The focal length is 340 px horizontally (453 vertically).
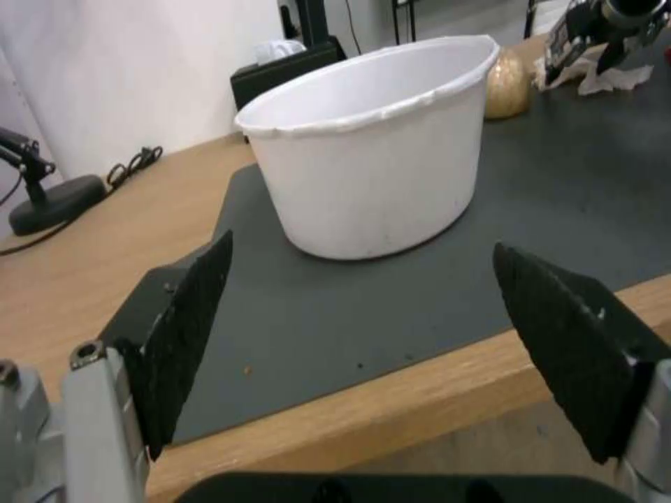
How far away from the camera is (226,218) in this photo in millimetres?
404

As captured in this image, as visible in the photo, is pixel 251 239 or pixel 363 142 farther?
pixel 251 239

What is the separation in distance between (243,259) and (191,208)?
18.8cm

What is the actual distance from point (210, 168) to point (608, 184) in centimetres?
54.5

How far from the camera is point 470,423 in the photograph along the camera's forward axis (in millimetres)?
182

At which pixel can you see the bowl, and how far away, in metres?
(377,161), 0.221 metres

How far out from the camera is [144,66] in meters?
0.697

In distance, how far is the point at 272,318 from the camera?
0.246 meters

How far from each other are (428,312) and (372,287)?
4.5 centimetres

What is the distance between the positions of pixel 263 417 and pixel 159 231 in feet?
1.023

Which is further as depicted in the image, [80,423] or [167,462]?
[167,462]

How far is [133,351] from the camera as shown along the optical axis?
0.077 metres

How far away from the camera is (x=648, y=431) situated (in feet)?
0.228

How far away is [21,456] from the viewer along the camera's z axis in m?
0.071

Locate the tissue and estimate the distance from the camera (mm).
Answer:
(607,73), 416 mm

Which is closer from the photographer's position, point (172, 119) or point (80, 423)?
point (80, 423)

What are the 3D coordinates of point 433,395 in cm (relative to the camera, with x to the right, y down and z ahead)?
(5.2, 5.6, 17.6)

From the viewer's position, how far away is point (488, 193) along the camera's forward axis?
300 millimetres

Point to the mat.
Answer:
[419,279]

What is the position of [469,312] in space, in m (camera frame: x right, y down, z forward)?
(0.082, 0.028, 0.206)
